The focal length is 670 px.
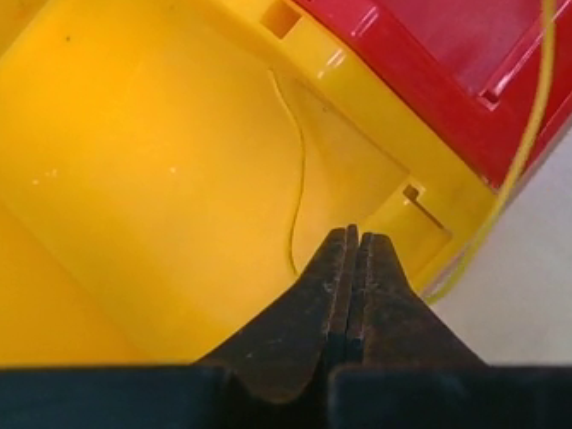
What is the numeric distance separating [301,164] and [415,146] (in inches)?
2.89

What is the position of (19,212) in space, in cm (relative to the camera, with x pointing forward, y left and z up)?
(24.0, 8.8, 0.1)

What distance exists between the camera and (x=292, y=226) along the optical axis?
0.21 m

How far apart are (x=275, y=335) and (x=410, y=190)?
0.07 metres

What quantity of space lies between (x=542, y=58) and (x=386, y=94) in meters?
0.04

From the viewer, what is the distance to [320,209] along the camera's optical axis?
208 mm

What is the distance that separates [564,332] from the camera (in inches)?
7.31

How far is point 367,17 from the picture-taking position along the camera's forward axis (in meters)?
0.13

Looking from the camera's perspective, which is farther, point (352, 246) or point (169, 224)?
point (169, 224)

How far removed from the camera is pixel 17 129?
9.53 inches

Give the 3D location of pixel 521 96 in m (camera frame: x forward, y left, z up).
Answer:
(0.146, -0.054, 0.027)

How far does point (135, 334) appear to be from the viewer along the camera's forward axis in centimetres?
22.5

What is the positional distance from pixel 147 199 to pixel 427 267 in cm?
10.6

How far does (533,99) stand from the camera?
0.15 m

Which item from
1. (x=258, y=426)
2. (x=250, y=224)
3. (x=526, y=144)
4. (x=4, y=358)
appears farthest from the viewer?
(x=250, y=224)

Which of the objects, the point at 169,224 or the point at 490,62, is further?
the point at 169,224

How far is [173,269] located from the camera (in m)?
0.22

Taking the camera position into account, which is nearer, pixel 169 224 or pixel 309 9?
pixel 309 9

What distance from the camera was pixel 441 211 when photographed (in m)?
0.15

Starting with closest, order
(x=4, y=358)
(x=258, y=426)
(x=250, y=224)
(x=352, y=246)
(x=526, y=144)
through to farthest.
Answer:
(x=258, y=426) < (x=352, y=246) < (x=526, y=144) < (x=4, y=358) < (x=250, y=224)

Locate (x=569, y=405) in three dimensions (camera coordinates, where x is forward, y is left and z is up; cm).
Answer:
(3.2, -1.4, -0.9)

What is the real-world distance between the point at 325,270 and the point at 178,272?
0.369ft

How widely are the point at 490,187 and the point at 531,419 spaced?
12.6 cm
